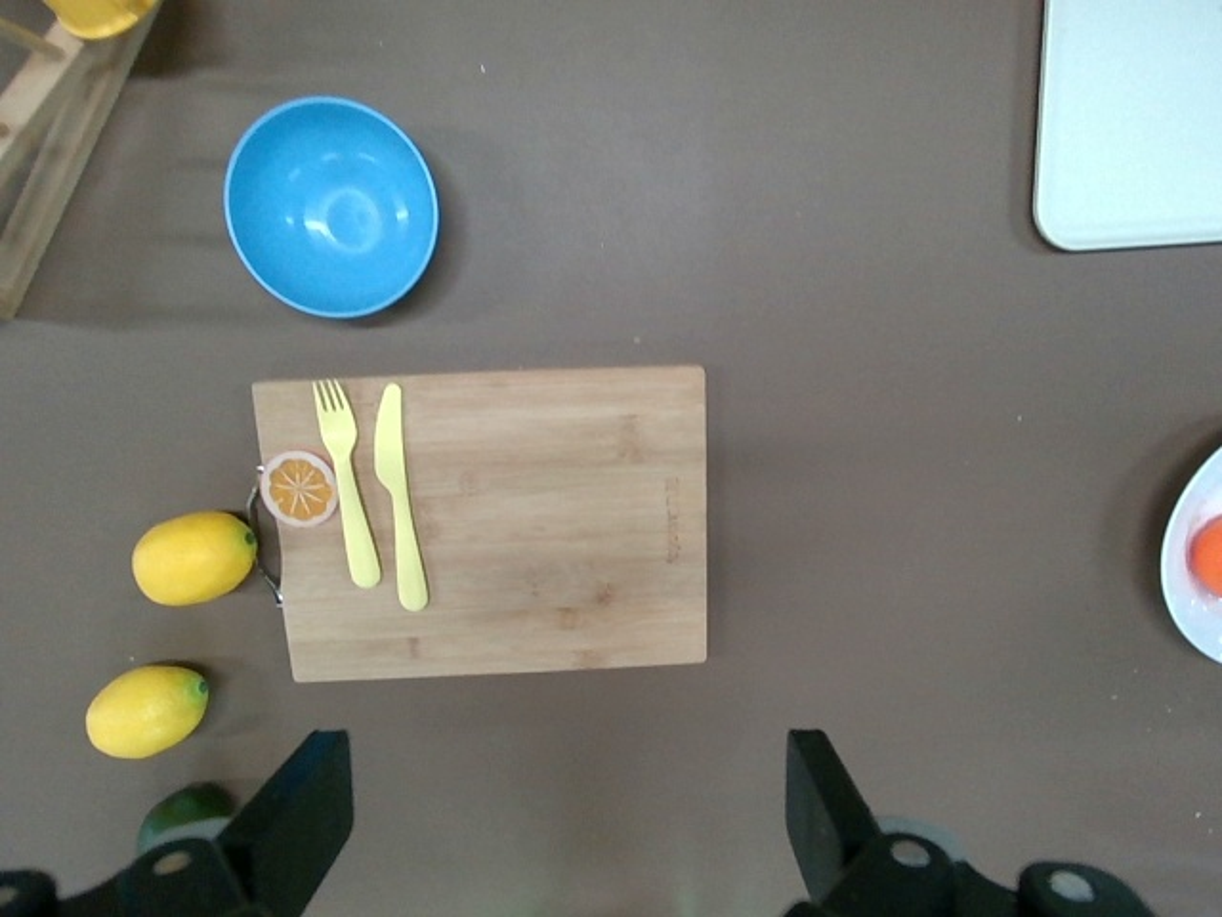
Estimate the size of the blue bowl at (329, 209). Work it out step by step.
True span ~ 13.4 cm
Edge pixels: (239, 253), (424, 161)
Apparent span = sqrt((424 - 239)**2 + (253 - 161)**2) = 207 px
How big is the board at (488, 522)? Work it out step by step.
True span ~ 32.7 cm
Edge pixels: (277, 532), (707, 513)
Apparent span = sqrt((707 - 277)**2 + (532 - 513)**2) = 430 px
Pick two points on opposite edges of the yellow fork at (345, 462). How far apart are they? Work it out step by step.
True span ~ 15.9 cm
Edge pixels: (329, 380), (370, 586)
Apparent span = sqrt((370 - 329)**2 + (586 - 380)**2) = 210 px
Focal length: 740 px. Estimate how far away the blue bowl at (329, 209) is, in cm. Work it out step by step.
Depth = focal length * true span / apparent span = 740 * 13.4 / 207 = 47.9 cm
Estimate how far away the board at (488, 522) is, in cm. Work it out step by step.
Depth = focal length * true span / apparent span = 740 * 32.7 / 430 = 56.3 cm
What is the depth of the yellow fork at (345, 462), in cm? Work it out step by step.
Depth = focal length * true span / apparent span = 740 * 15.9 / 210 = 56.0 cm
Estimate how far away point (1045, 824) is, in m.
0.661
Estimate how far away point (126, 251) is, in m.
0.519
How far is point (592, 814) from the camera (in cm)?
63.6
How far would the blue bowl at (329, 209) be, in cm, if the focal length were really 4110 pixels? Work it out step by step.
Depth = focal length * true span / apparent span = 4110 * 13.4 / 207 = 266.1 cm
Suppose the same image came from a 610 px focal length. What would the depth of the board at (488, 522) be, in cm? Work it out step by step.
Depth = focal length * true span / apparent span = 610 * 32.7 / 430 = 46.4 cm
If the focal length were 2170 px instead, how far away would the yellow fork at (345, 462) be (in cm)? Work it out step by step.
Depth = focal length * true span / apparent span = 2170 * 15.9 / 210 = 164.3 cm
